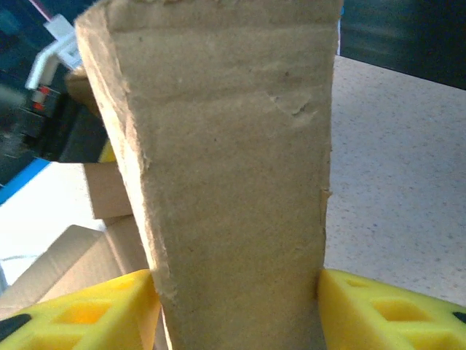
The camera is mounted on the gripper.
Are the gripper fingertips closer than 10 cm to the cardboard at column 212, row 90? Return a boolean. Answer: True
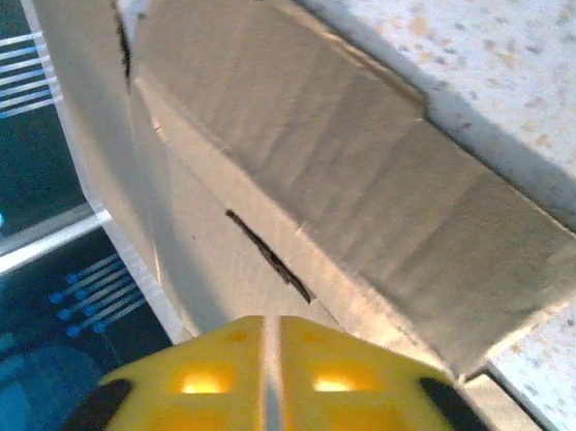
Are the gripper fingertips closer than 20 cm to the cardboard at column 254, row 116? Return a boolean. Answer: True
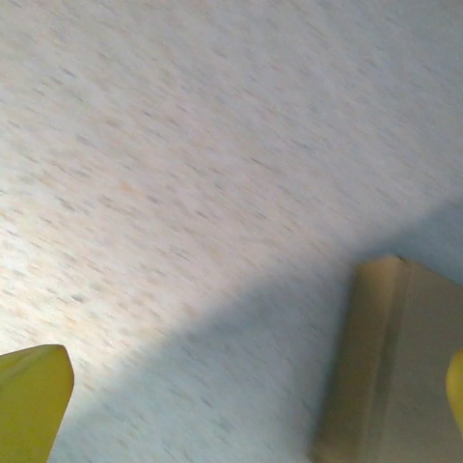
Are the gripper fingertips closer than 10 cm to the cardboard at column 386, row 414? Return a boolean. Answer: False
